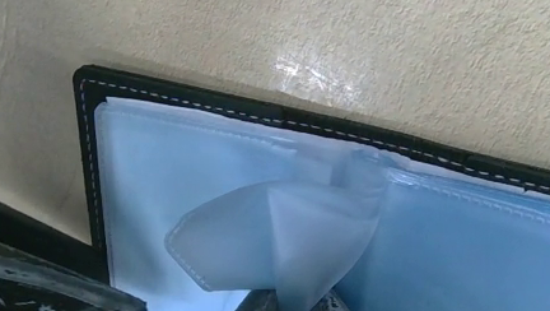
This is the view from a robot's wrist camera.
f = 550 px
Depth to the point at (297, 249), please.
13.2 centimetres.
From where this photo was taken, how far away is the point at (480, 112)?
11.5 centimetres.
Work out how far the point at (54, 214) is from the camera's viewpoint.
18.2 centimetres.
